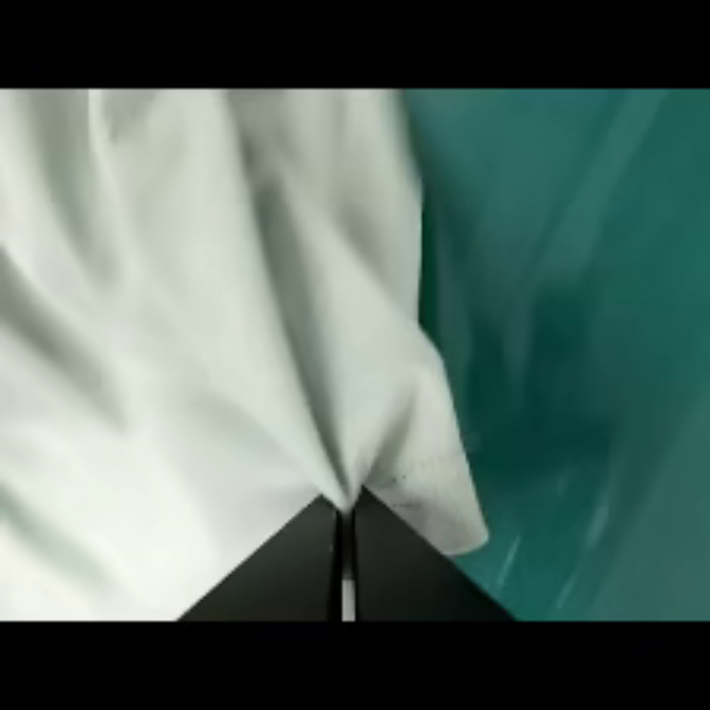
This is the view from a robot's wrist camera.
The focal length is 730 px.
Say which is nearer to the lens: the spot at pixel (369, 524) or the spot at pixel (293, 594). spot at pixel (293, 594)
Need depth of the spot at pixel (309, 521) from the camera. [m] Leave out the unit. 0.144
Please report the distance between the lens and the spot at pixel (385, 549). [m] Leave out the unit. 0.129
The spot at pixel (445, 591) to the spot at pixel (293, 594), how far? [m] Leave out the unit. 0.023
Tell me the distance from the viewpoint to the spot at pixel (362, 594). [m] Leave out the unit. 0.117
